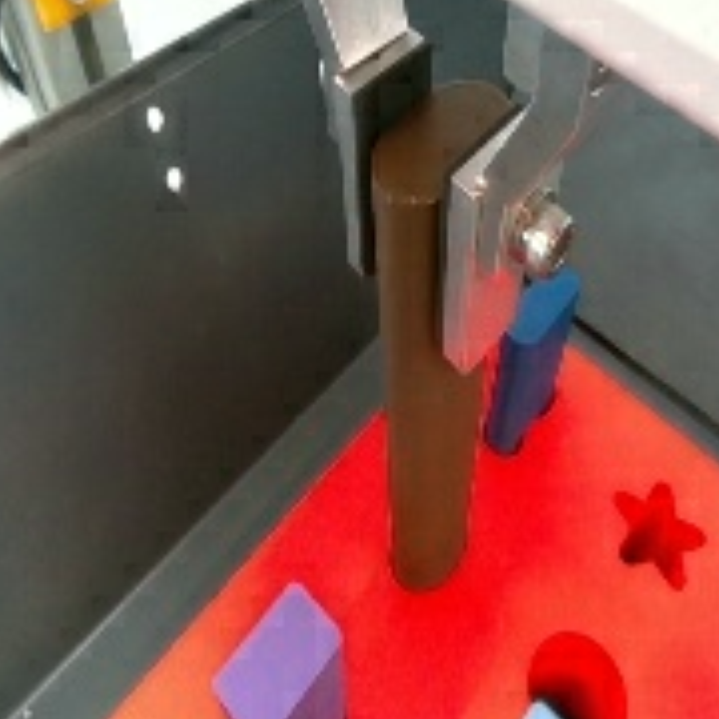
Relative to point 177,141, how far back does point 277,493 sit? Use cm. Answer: 6.0 cm.
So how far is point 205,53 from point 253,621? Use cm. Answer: 16.7 cm.
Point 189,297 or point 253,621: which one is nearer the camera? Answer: Point 253,621.
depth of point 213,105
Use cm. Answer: 26.3 cm.
